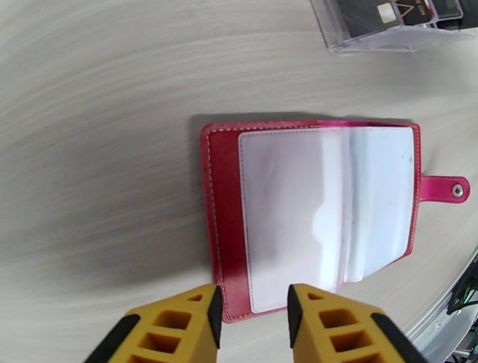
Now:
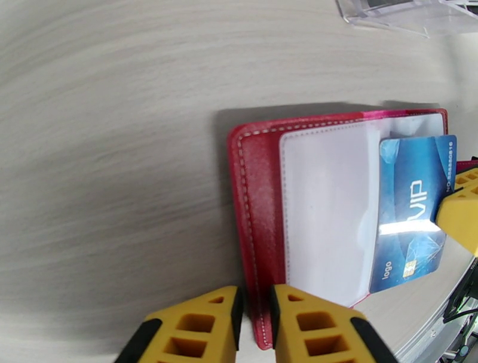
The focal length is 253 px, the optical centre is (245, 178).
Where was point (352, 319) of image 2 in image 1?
on the gripper
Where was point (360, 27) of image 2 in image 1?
[344, 54]
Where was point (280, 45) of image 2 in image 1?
[277, 79]
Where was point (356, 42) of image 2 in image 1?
[340, 68]
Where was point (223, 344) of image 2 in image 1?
on the gripper
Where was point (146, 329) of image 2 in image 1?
on the gripper
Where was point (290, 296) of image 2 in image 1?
on the gripper
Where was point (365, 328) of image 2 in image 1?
on the gripper
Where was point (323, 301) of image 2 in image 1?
on the gripper
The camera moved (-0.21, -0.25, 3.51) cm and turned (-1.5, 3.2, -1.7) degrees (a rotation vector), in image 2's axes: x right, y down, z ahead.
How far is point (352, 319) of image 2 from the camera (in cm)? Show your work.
Match in image 1: it moves with the camera, so can't triangulate
Depth by eye ≈ 5.9 cm
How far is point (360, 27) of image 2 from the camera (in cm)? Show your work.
Match in image 1: (344, 54)
Lens distortion: too large to triangulate
Depth by eye ≈ 9.8 cm
